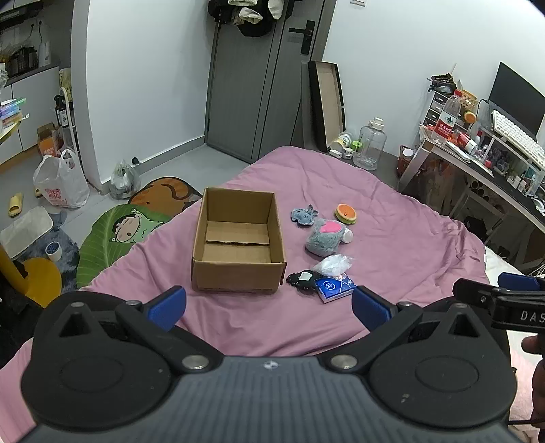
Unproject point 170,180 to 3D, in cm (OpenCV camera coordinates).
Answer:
(-62.6, -29.2, 148.8)

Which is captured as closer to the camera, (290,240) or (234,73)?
(290,240)

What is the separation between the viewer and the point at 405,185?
1.041m

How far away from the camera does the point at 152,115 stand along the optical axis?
1.347 meters

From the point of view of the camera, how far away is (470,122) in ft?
2.674

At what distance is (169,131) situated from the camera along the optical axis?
1.544 meters

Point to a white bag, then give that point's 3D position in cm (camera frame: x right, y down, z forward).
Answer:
(333, 265), at (12.8, 7.7, 50.4)

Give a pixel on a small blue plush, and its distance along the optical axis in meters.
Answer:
(304, 215), 0.649 meters

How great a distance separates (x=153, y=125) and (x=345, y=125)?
3.855 ft

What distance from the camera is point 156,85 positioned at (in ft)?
4.076

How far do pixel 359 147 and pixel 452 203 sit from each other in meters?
0.587

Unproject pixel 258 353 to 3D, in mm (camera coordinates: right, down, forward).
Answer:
(-20, 209, 386)

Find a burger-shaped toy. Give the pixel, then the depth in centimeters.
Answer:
(346, 213), 67.5 centimeters

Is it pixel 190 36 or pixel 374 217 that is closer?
pixel 374 217

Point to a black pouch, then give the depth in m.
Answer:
(303, 281), 0.489 m

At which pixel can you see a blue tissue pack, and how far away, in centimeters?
(336, 289), 47.6 centimeters

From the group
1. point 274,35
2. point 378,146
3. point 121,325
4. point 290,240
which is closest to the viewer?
point 121,325

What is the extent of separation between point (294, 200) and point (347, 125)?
86.9 centimetres

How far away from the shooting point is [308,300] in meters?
0.477

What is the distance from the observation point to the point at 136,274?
1.487ft

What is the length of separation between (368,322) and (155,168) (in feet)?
5.691

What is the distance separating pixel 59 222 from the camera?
3.387ft

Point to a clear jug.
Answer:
(370, 143)
